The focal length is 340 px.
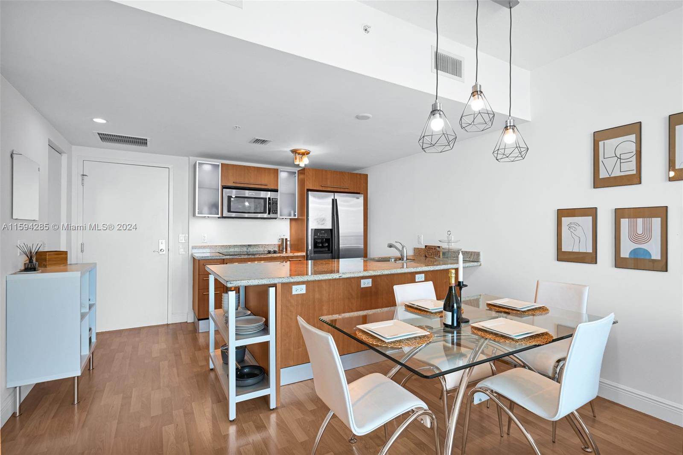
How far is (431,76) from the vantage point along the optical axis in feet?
8.32

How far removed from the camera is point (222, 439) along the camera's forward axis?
2068mm

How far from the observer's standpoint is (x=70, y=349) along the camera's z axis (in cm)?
246

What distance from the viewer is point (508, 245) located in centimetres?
337

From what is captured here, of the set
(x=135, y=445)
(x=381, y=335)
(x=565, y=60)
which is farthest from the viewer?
(x=565, y=60)

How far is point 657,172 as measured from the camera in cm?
235

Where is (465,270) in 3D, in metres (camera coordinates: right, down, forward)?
(1.38, 0.49, 3.82)

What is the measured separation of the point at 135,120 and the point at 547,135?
3.75 metres

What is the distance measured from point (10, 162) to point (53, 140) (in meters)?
1.21

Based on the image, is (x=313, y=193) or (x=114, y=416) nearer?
(x=114, y=416)

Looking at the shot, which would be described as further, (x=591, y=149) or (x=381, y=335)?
(x=591, y=149)

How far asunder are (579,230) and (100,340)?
5.03m

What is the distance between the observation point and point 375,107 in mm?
2832

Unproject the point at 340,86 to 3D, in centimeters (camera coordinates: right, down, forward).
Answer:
(-1, -99, 241)

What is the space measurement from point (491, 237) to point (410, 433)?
214 centimetres

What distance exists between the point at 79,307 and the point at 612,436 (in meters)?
3.66

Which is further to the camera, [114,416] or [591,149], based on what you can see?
[591,149]

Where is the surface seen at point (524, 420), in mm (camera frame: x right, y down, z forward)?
(1213, 1282, 2266)

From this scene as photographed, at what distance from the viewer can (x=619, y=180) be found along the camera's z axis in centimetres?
254

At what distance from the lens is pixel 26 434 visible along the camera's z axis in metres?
2.12

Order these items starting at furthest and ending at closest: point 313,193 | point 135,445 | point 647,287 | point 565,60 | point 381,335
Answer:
1. point 313,193
2. point 565,60
3. point 647,287
4. point 135,445
5. point 381,335

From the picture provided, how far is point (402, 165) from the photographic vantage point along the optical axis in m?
4.82

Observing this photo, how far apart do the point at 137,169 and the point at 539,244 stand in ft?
15.7
